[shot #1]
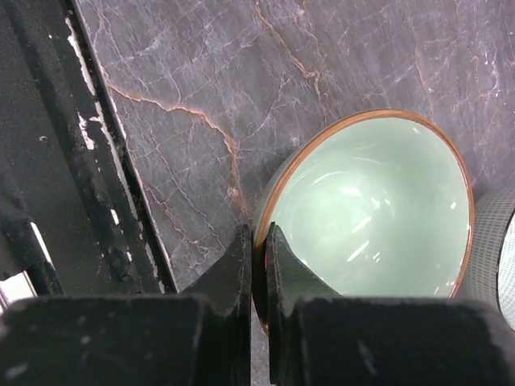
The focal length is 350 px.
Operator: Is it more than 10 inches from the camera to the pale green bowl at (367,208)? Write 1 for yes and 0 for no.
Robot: 0
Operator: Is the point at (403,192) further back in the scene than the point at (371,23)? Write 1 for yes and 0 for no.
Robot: 0
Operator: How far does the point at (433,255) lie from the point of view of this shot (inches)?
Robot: Approximately 7.0 inches
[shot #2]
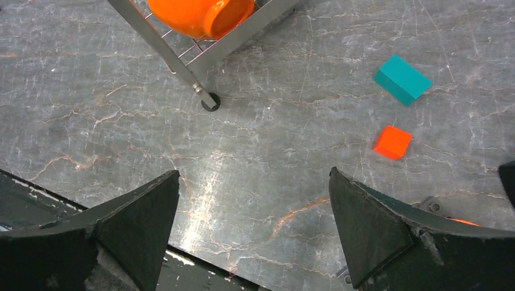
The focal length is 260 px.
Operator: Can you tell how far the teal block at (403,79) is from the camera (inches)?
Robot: Approximately 10.7 inches
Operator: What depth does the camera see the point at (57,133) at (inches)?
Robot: Approximately 14.5 inches
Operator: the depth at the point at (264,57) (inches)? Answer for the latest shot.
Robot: Approximately 13.1 inches
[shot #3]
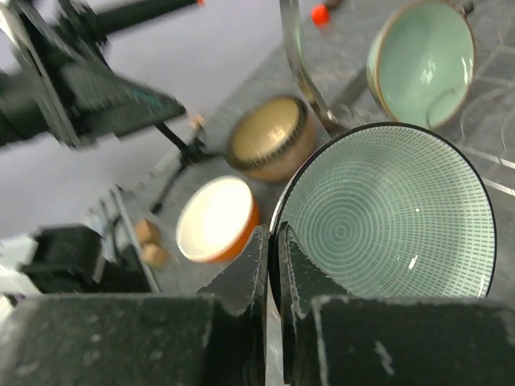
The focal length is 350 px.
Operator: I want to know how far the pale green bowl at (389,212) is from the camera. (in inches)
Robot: Approximately 7.0 inches
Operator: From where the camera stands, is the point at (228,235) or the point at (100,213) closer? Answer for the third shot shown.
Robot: The point at (228,235)
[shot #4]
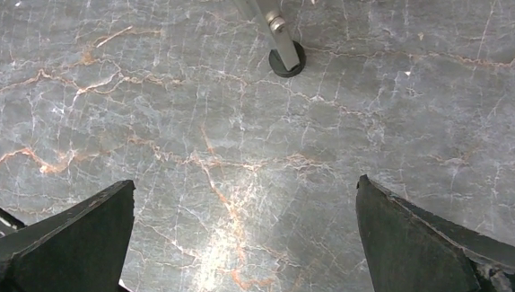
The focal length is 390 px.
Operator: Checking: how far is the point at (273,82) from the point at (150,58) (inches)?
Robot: Approximately 3.9 inches
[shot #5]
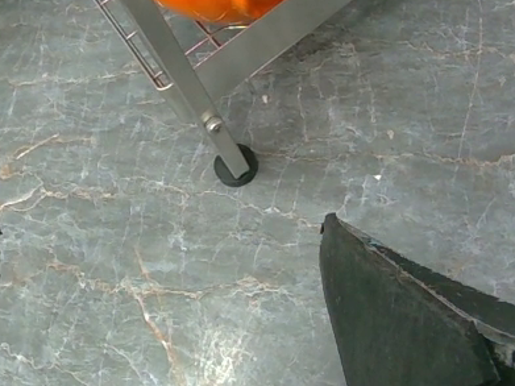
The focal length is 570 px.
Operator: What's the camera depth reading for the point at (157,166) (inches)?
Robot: Approximately 13.0 inches
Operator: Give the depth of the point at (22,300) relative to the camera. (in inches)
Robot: Approximately 12.6 inches
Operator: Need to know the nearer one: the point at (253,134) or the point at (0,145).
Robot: The point at (253,134)
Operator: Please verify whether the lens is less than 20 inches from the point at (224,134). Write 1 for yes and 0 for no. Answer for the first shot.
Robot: 1
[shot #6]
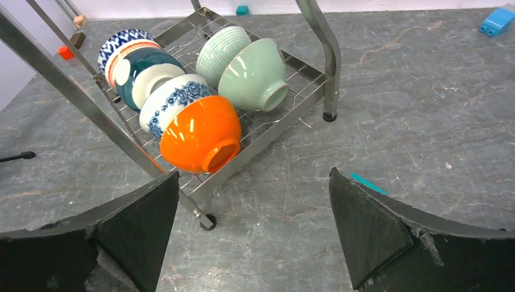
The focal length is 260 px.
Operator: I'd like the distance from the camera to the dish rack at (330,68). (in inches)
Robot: Approximately 13.8 inches
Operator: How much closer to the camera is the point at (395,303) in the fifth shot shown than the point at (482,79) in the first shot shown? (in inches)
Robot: 6.8 inches
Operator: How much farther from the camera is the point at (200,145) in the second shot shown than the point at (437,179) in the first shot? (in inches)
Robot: 6.1 inches
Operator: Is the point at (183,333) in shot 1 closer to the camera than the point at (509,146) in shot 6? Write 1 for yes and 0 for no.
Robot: 1
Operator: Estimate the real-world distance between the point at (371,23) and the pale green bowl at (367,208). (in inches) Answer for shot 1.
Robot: Approximately 4.7 inches
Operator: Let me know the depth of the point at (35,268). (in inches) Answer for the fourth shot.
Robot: Approximately 3.1 inches
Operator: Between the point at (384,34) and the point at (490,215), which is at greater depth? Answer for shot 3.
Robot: The point at (384,34)
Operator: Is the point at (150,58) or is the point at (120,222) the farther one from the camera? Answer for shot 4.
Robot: The point at (150,58)
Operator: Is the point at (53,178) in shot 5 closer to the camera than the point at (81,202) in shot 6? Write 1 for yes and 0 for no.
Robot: 1
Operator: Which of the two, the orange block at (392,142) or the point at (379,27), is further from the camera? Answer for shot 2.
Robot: The point at (379,27)
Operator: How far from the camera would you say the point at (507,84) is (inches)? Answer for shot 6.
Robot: Approximately 16.3 inches
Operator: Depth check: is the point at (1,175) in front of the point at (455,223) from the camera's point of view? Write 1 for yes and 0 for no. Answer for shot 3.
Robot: 0
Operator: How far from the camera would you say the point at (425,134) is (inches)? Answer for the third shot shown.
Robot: Approximately 5.9 inches
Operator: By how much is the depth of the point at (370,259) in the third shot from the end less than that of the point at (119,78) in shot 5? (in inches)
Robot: 9.2 inches
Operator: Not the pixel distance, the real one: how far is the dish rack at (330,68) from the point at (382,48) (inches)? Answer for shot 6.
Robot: Approximately 9.1 inches
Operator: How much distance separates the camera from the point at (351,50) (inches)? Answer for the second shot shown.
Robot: Approximately 12.4 inches
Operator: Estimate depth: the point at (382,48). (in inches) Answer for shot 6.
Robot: Approximately 20.0 inches
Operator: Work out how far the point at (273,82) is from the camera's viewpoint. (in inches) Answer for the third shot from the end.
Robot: Approximately 10.0 inches
